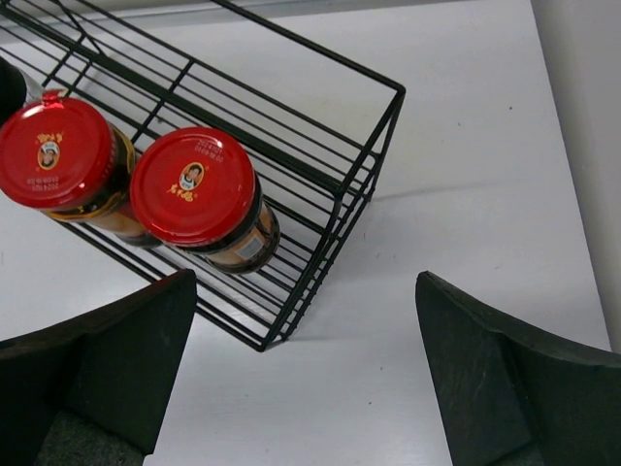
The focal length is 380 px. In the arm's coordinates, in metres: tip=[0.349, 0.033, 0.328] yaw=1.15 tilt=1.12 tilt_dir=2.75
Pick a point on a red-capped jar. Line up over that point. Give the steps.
Red-capped jar: at (197, 194)
Spot straight below the gripper: (330, 311)
Error right in the picture ≈ -0.060 m
Error up in the picture ≈ 0.048 m
Picture right, in the arm's axes = (cos(yaw), sin(yaw)) = (cos(1.15), sin(1.15)) = (0.408, 0.913)
Picture up, in the arm's axes = (-sin(yaw), cos(yaw)) = (-0.913, 0.408)
Move = error right × picture right + error up × picture up = -0.060 × (0.408, 0.913) + 0.048 × (-0.913, 0.408) = (-0.068, -0.035) m
Goal = tip + move = (0.349, 0.033) + (-0.068, -0.035) = (0.281, -0.002) m
Distance to move = √((-0.068)² + (-0.035)²) = 0.076 m
Already lined up (within 0.02 m)? 0.076 ≥ 0.02, so no
